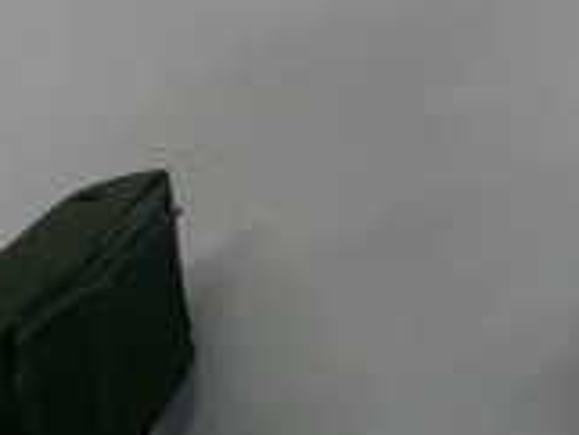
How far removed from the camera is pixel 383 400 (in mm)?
100

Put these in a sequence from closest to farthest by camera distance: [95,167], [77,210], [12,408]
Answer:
[12,408]
[77,210]
[95,167]

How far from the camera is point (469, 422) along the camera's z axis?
0.318ft

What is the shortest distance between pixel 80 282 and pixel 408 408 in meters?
0.045

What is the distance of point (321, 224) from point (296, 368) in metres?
0.021

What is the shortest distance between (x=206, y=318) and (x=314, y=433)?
22mm

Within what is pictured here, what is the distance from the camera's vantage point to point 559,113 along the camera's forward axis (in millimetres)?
115

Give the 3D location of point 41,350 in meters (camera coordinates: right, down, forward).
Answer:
(-0.020, 0.011, 0.068)

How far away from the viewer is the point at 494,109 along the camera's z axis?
4.60 inches

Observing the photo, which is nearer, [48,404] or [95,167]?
[48,404]

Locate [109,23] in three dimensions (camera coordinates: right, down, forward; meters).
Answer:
(-0.028, -0.031, 0.134)

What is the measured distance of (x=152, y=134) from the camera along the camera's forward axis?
12.3 cm

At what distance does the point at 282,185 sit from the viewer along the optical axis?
0.116 m

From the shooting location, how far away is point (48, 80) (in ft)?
0.426

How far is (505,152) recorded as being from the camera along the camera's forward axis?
0.113 m

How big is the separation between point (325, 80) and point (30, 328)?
0.227 ft

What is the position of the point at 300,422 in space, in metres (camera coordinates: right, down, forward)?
(0.002, 0.026, 0.100)

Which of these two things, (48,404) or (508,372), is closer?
(48,404)

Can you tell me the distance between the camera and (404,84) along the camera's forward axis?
0.397 feet

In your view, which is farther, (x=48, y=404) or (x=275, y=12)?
(x=275, y=12)

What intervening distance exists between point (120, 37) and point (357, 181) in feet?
0.153

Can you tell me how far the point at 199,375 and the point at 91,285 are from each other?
0.033 metres

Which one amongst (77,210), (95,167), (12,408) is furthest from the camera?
(95,167)
